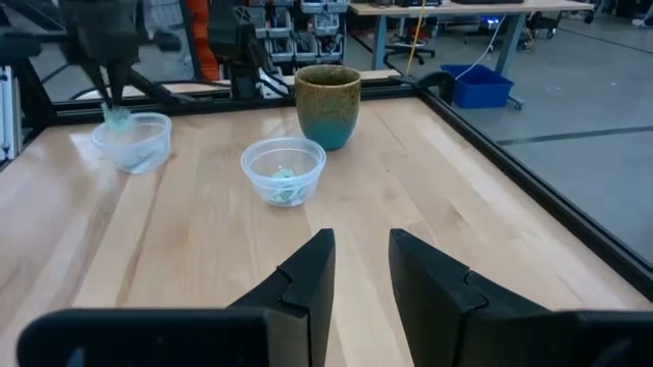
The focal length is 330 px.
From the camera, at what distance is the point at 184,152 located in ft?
1.712

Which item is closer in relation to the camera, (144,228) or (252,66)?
(144,228)

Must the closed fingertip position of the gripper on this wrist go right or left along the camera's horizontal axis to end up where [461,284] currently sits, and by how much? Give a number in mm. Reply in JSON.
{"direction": "right", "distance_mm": 17}

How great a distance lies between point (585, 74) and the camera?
333.0cm

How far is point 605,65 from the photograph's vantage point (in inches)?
140.96

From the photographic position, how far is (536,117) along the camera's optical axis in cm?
251.9

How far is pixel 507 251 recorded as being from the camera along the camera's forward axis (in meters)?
0.362

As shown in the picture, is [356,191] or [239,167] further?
[239,167]

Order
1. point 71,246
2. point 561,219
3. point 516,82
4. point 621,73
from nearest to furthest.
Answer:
1. point 71,246
2. point 561,219
3. point 516,82
4. point 621,73

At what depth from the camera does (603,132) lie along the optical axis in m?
2.377

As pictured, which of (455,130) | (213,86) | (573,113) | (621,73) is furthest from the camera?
(621,73)

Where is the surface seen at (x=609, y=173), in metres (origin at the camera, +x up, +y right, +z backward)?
(0.071, 1.699, -1.968)

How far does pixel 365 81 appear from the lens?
733mm

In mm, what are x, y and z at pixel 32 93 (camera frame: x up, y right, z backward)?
(157, -503, -553)

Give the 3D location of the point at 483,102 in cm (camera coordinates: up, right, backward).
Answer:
(65.7, 122.1, -258.5)

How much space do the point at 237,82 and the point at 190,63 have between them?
2.227 m

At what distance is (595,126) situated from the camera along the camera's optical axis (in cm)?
240.4

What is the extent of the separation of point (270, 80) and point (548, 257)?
0.554 metres

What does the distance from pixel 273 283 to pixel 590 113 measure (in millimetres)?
3337

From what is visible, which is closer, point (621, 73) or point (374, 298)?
point (374, 298)

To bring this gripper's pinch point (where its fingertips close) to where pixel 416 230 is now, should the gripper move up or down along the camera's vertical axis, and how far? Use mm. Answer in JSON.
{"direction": "down", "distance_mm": 35}

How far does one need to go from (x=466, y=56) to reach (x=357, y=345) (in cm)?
389.2

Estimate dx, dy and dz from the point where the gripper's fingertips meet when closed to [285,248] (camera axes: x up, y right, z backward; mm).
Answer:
(-51, -58, -254)

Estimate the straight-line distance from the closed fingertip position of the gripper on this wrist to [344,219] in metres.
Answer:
0.292

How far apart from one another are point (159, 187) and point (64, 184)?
0.443 ft

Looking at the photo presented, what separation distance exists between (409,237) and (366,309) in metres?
0.229

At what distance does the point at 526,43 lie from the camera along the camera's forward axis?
4118 mm
